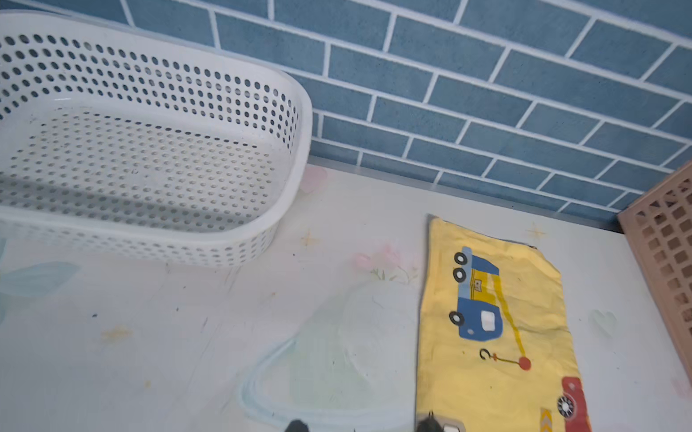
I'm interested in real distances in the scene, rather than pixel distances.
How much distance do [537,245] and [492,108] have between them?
189 millimetres

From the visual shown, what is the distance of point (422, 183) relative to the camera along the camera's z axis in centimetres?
44.6

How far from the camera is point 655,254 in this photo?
375 mm

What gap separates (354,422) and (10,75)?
49.1 cm

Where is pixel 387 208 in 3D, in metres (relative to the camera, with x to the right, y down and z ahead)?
(0.056, -0.007, 0.400)

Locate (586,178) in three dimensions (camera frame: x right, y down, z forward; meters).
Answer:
(0.349, -0.049, 0.420)

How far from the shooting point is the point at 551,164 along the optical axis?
16.13 inches

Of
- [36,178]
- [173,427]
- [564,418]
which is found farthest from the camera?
[36,178]

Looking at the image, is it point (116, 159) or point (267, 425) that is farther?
point (116, 159)

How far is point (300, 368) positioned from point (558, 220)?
42.4cm

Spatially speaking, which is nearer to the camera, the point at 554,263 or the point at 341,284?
the point at 341,284

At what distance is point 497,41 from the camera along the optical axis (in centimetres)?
30.8

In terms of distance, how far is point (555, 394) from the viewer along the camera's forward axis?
0.286m

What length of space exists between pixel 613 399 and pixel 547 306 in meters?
0.108

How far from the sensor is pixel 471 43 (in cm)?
31.1

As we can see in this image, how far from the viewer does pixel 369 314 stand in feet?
1.018

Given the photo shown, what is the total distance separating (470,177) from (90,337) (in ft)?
1.534

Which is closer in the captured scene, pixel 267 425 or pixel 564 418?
pixel 267 425

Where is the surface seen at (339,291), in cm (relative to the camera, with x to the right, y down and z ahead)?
(-0.6, 7.8, 32.1)

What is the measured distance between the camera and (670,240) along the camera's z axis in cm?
36.1

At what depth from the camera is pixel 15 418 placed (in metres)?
0.225

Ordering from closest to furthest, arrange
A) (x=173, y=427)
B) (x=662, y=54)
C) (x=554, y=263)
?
(x=173, y=427)
(x=662, y=54)
(x=554, y=263)

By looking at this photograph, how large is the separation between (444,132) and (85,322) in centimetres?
42.1
